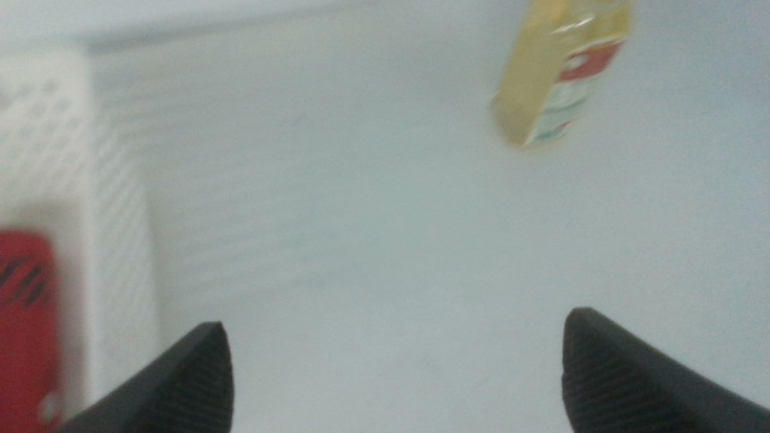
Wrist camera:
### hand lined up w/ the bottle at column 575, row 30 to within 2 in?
no

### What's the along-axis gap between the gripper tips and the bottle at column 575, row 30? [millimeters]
Roughly 268 mm ahead of the tips.

